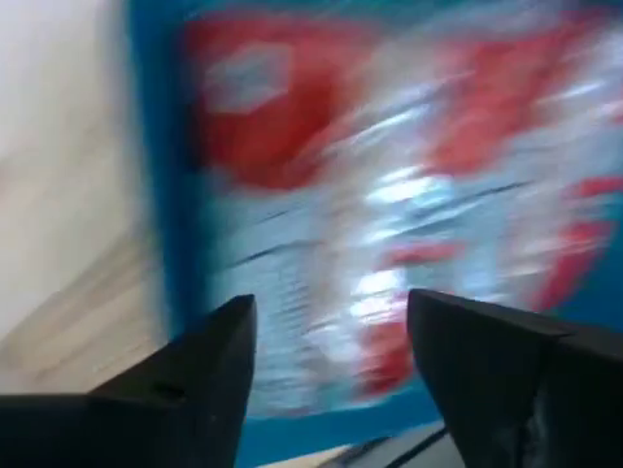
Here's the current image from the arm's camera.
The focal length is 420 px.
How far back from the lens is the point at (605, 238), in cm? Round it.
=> 24 centimetres from the camera.
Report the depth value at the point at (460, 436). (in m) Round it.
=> It's about 0.08 metres away.
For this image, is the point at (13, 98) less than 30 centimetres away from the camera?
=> yep
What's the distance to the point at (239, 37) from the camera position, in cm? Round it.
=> Maybe 14 centimetres.
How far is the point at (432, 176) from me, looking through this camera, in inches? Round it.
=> The depth is 7 inches.
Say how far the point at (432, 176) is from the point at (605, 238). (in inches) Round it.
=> Best guess: 5 inches.
